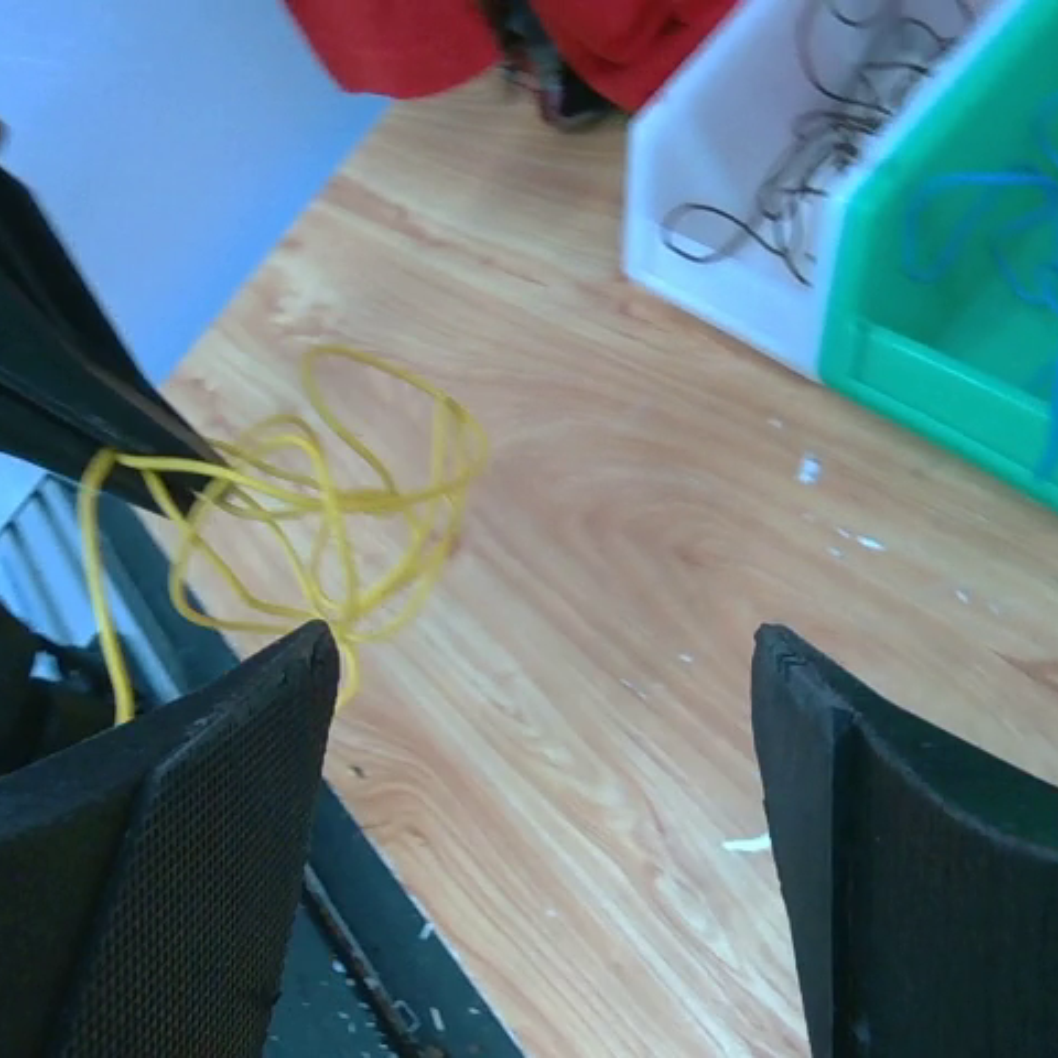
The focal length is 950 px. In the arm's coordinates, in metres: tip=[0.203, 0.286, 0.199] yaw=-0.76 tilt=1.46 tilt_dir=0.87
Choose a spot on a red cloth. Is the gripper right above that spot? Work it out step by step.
Red cloth: at (402, 49)
Going straight down, the gripper lands at: (869, 886)
Offset right in the picture ≈ -0.100 m
Offset up in the picture ≈ 0.309 m
Picture right, in the arm's axes = (cos(yaw), sin(yaw)) = (cos(-0.76), sin(-0.76)) = (0.725, -0.689)
Picture up, in the arm's axes = (-sin(yaw), cos(yaw)) = (0.689, 0.725)
Move = offset right × picture right + offset up × picture up = -0.100 × (0.725, -0.689) + 0.309 × (0.689, 0.725) = (0.140, 0.293) m
Goal = tip + move = (0.203, 0.286) + (0.140, 0.293) = (0.343, 0.579) m
Distance to move = √(0.140² + 0.293²) = 0.325 m
Lined up (within 0.02 m)? 0.325 ≥ 0.02, so no
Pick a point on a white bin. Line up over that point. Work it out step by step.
White bin: at (713, 133)
Going straight down, the gripper lands at: (869, 886)
Offset right in the picture ≈ -0.001 m
Offset up in the picture ≈ 0.290 m
Picture right, in the arm's axes = (cos(yaw), sin(yaw)) = (cos(-0.76), sin(-0.76)) = (0.725, -0.689)
Picture up, in the arm's axes = (-sin(yaw), cos(yaw)) = (0.689, 0.725)
Move = offset right × picture right + offset up × picture up = -0.001 × (0.725, -0.689) + 0.290 × (0.689, 0.725) = (0.199, 0.211) m
Goal = tip + move = (0.203, 0.286) + (0.199, 0.211) = (0.402, 0.497) m
Distance to move = √(0.199² + 0.211²) = 0.290 m
Lined up already (within 0.02 m)? 0.290 ≥ 0.02, so no
